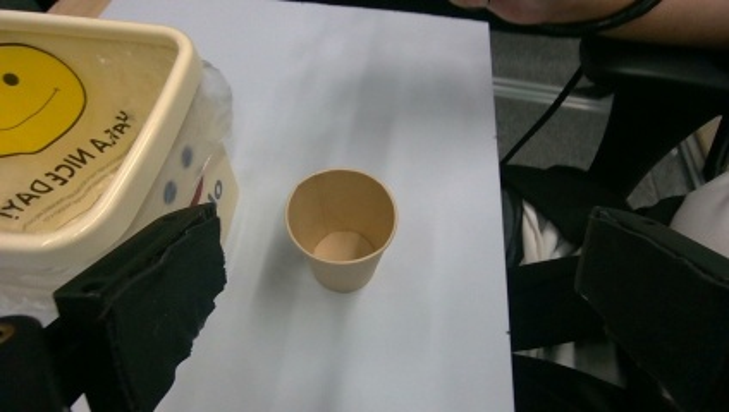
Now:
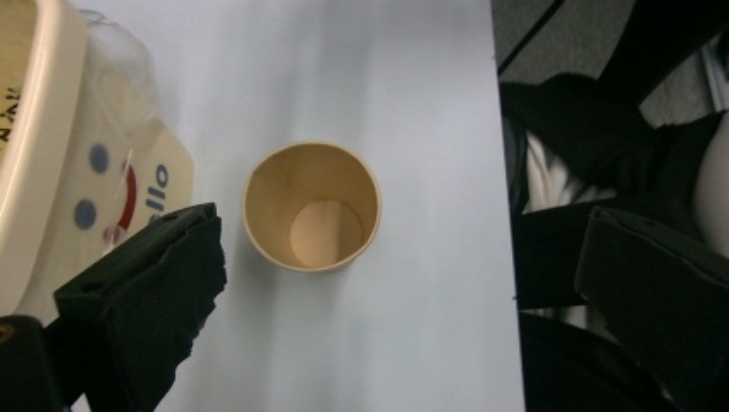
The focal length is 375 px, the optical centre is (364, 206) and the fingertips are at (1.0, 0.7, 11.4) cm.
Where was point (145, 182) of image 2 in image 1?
[207, 189]
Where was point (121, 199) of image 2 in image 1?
[192, 193]
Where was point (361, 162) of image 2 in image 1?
[385, 187]
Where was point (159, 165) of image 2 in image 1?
[218, 180]
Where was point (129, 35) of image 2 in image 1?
[223, 79]
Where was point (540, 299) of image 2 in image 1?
[533, 340]
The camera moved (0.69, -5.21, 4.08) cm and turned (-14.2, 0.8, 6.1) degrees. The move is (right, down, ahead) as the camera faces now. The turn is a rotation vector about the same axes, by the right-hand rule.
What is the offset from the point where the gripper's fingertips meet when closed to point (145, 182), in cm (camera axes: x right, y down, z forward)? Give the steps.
Match in image 1: (207, 189)
Lens distortion: small
Corrected for the turn = (207, 189) rotated by (14.2, -0.8, -6.1) degrees = (189, 111)
Parallax in y = 111 - 182 = -71 px
Pixels from centre = 111 - 206 = -95 px
Depth = (focal length · move down - pixels from centre · move ahead) / parallax = (375 · (-5.21) - (-95) · 4.08) / (-71) = (-1953.75 - (-387.6)) / (-71) = -1566.15 / (-71) = 22.1 cm
Right of the camera ≈ -13.1 cm
Down from the camera ≈ -1.4 cm
Offset = (right, down, depth) - fingertips = (-13.1, -1.4, 22.1) - (1.0, 0.7, 11.4) = (-14.1, -2.1, 10.7) cm
Would closing now pinch that exact spot? no
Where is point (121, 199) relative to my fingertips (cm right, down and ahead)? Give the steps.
Match in image 1: (192, 193)
Lens distortion: small
Corrected for the turn = (192, 193) rotated by (14.2, -0.8, -6.1) degrees = (174, 117)
Parallax in y = 117 - 199 = -82 px
Pixels from centre = 117 - 206 = -89 px
Depth = (focal length · move down - pixels from centre · move ahead) / parallax = (375 · (-5.21) - (-89) · 4.08) / (-82) = (-1953.75 - (-363.12)) / (-82) = -1590.63 / (-82) = 19.4 cm
Right of the camera = (x - centre x) · depth / focal length = (121 - 364) · 19.4 / 375 = -12.6 cm
Down from the camera = (y - centre y) · depth / focal length = (199 - 206) · 19.4 / 375 = -0.4 cm
Offset = (right, down, depth) - fingertips = (-12.6, -0.4, 19.4) - (1.0, 0.7, 11.4) = (-13.6, -1.1, 8.0) cm
Would closing now pinch that exact spot? no
